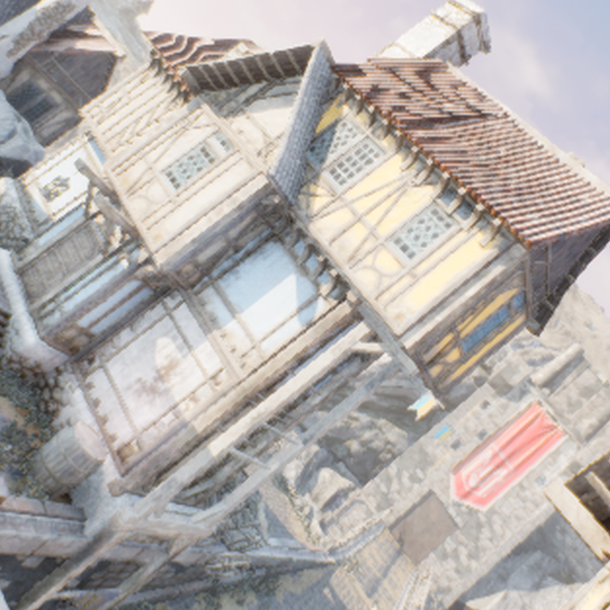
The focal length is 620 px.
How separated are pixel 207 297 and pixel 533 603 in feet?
125

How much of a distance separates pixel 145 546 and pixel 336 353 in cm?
609

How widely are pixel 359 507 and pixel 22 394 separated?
3519cm

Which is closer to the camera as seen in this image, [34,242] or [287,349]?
[287,349]

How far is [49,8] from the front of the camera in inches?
914

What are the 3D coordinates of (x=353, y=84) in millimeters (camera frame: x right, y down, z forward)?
(1166, -5202, 13991)

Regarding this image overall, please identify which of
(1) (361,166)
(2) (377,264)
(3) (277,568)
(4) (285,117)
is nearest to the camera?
(2) (377,264)

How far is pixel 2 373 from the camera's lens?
14040mm

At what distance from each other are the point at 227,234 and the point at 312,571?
1644 cm

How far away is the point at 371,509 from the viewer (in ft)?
148

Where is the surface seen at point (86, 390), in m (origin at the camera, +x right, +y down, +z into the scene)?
(-4.67, 1.73, 14.40)

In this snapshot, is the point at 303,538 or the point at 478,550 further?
the point at 478,550

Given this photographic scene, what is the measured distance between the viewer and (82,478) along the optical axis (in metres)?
12.7

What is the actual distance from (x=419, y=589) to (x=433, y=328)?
29.0m

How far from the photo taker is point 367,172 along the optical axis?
44.0 feet

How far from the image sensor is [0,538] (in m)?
10.9

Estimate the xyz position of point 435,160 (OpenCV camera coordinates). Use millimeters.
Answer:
(2744, -3047, 12498)

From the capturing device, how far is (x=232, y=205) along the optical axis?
13622 millimetres

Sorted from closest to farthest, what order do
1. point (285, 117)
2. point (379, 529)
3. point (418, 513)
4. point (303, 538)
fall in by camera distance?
1. point (285, 117)
2. point (303, 538)
3. point (379, 529)
4. point (418, 513)

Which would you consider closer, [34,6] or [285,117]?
[285,117]

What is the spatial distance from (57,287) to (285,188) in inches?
223

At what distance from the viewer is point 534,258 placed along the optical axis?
1254cm

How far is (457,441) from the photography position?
152 feet
